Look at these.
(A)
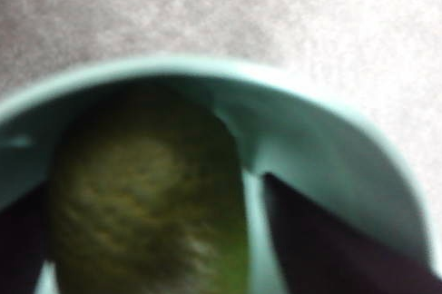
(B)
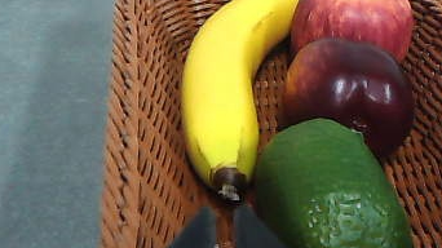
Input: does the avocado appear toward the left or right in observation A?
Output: Left
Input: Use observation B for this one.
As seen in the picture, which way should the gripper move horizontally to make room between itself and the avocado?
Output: Left
